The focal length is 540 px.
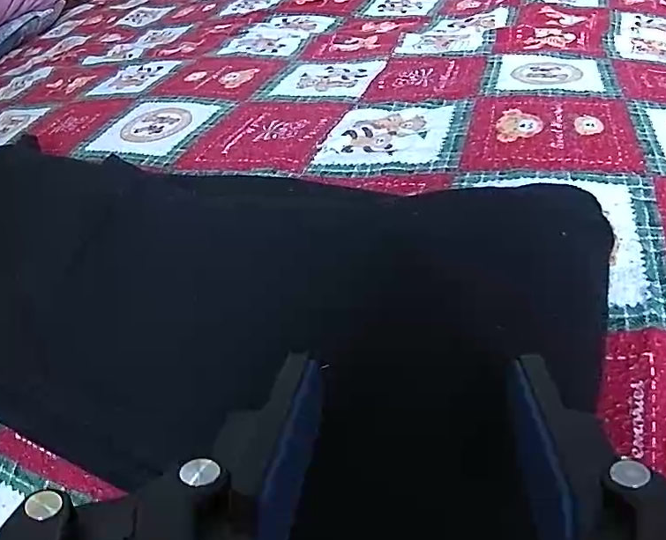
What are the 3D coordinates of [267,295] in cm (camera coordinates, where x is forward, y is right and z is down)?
(20.6, -2.5, 1.0)

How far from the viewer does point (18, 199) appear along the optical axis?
29.3cm

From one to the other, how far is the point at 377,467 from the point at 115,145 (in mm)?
298

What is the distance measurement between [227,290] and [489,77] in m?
0.260

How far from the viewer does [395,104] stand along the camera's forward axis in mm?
350

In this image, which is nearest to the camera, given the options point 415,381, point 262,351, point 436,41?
point 415,381

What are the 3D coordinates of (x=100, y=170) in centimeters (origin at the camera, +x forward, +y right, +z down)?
(30.1, -14.1, -5.6)

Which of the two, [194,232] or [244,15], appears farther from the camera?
[244,15]

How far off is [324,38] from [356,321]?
393mm

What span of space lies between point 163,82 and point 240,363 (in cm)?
33.5

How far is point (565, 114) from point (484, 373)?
0.661 ft

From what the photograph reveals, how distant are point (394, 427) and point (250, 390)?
0.052 m

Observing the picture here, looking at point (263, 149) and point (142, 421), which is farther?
point (263, 149)

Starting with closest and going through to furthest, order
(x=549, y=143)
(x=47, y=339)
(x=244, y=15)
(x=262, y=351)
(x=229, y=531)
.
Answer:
(x=229, y=531) < (x=262, y=351) < (x=47, y=339) < (x=549, y=143) < (x=244, y=15)

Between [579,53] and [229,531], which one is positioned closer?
[229,531]

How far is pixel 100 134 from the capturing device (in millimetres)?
374

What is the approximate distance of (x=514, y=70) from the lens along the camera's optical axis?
0.367 m

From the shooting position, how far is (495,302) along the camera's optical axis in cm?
17.9

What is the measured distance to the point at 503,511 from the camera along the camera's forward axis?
0.134 m

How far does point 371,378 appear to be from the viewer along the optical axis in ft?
0.564

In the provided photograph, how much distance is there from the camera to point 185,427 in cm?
17.8

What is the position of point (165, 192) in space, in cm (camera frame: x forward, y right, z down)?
(26.9, -8.7, -3.8)

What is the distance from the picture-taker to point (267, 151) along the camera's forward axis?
323 millimetres
